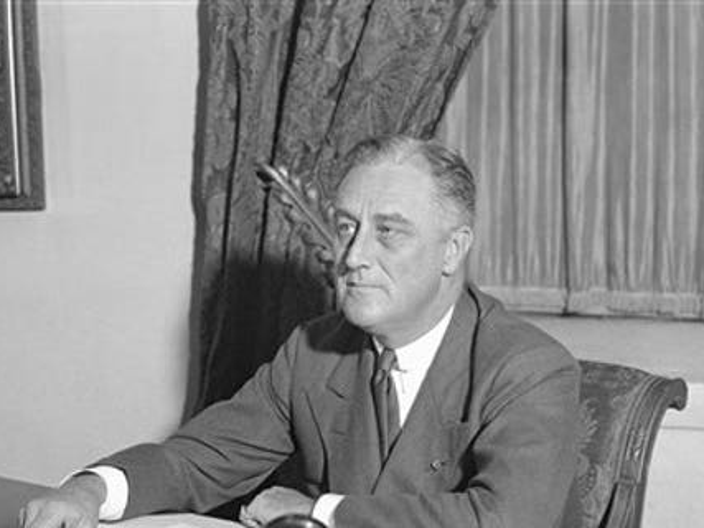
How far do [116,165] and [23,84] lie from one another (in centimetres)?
39

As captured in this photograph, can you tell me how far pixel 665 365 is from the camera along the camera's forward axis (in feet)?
12.0

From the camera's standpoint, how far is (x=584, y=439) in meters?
2.72

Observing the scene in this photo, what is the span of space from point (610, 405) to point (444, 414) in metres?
0.36

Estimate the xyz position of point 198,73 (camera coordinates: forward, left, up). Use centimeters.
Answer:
(412, 46, 58)

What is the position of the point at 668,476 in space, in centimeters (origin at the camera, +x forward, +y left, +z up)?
(352, -80, -54)

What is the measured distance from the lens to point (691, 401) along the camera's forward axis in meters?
3.49

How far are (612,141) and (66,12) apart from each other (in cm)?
178

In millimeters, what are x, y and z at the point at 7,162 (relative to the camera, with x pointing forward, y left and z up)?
(4264, 1083, 319)

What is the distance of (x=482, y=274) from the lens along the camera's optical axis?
3773 mm

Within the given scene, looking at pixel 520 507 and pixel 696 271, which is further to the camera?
pixel 696 271

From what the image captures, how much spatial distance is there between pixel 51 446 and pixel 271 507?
6.85 feet

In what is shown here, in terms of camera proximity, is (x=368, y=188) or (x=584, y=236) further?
(x=584, y=236)

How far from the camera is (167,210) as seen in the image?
4207mm

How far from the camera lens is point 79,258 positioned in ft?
14.2

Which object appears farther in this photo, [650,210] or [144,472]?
[650,210]

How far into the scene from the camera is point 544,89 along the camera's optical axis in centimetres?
366

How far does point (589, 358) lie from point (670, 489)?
413 millimetres

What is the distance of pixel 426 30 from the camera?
11.8 feet

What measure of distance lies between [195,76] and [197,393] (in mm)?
967

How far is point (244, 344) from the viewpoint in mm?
3936
